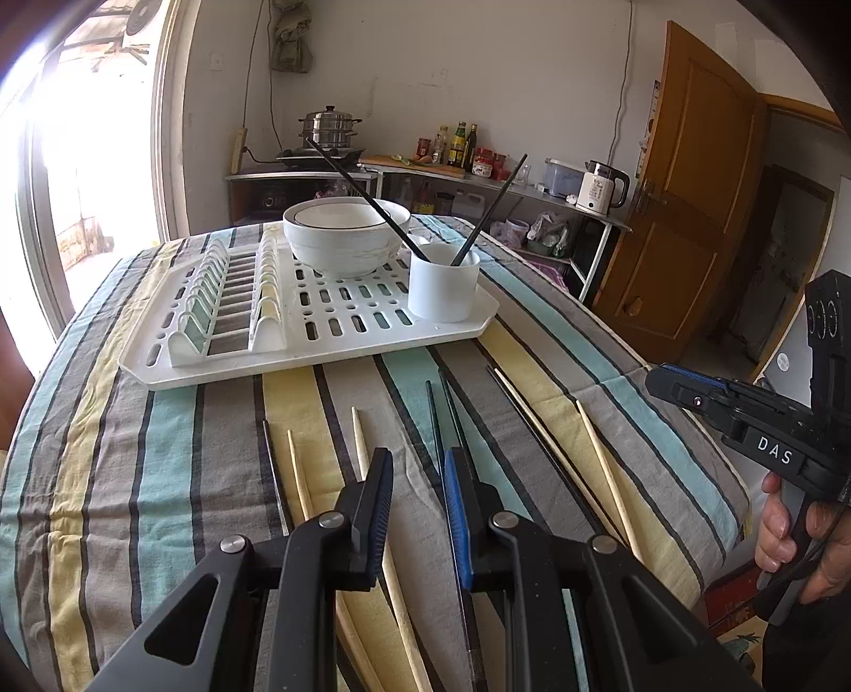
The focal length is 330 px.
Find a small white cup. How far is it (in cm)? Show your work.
Location: (441, 291)
Edges: (409, 279), (476, 285)
Span in the image = √((476 - 409)² + (285 - 279)²) = 67 px
Real span ≈ 6.4 cm
Depth = focal length × real span / span in the image = 330 × 6.4 / 67 = 31.5 cm
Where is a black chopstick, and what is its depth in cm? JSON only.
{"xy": [412, 246], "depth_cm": 29.6}
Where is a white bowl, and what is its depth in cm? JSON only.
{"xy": [338, 236], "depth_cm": 30.5}
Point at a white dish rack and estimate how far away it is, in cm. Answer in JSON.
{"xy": [226, 313], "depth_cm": 29.7}
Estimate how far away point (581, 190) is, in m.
1.14
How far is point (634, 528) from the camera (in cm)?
18.5
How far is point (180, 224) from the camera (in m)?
1.00
